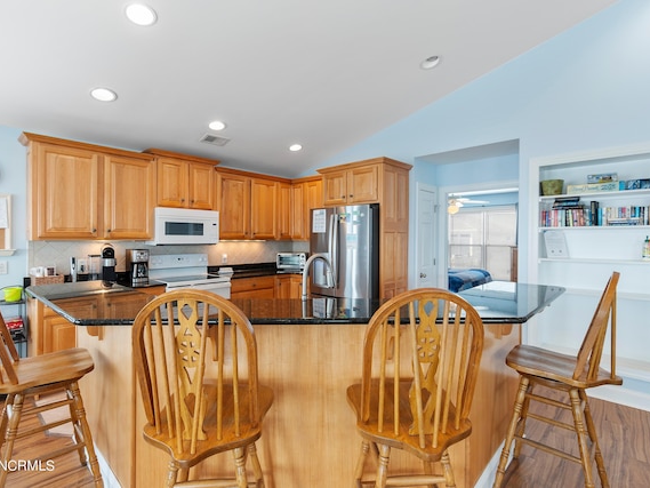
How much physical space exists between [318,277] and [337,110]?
6.30 feet

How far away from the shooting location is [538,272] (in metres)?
3.52

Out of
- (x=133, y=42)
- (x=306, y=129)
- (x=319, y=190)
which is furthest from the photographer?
(x=319, y=190)

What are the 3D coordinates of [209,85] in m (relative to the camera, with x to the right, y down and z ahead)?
(-0.98, -1.35, 3.08)

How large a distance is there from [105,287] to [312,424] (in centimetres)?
205

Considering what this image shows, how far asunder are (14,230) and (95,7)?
226cm

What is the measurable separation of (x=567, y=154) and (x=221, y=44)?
3069 millimetres

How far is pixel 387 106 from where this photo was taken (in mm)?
3986

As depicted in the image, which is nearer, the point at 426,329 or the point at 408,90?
the point at 426,329

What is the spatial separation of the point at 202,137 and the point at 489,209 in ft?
23.3

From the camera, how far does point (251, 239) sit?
4972 mm

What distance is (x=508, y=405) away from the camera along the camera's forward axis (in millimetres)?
2239

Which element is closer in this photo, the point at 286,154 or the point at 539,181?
the point at 539,181

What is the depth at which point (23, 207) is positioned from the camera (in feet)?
10.9

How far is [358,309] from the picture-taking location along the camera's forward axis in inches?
65.8

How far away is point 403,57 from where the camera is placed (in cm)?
313

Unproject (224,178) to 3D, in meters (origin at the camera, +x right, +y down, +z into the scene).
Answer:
(-1.28, -0.83, 4.61)

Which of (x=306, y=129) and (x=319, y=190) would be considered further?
(x=319, y=190)

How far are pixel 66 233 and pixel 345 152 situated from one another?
333 centimetres

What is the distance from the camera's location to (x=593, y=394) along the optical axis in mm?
3144

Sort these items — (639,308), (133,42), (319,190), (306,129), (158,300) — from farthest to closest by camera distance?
(319,190)
(306,129)
(639,308)
(133,42)
(158,300)

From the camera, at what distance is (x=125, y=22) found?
7.41 ft

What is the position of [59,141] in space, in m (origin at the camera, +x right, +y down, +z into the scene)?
(-2.40, -0.93, 3.26)
